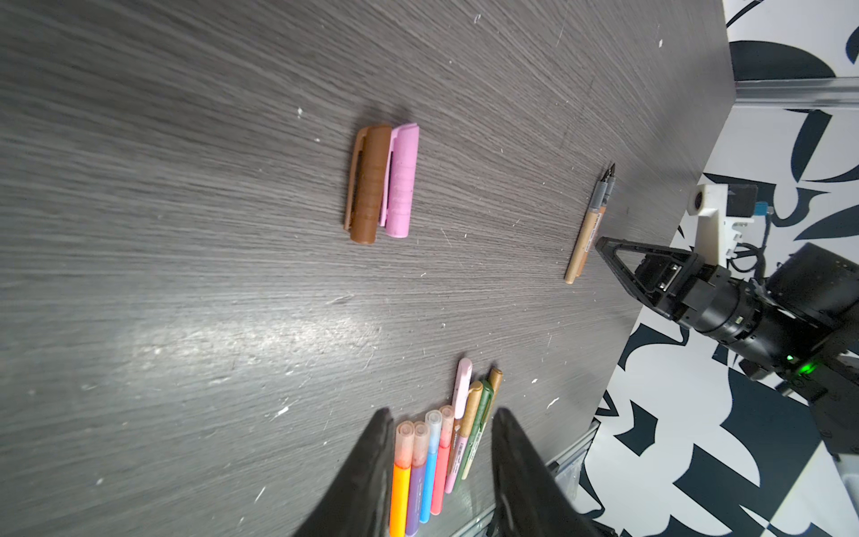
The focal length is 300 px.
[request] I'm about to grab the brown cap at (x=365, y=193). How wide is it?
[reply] 0.7in
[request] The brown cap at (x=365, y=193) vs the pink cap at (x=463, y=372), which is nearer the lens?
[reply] The brown cap
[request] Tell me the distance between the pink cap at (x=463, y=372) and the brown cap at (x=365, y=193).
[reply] 7.0in
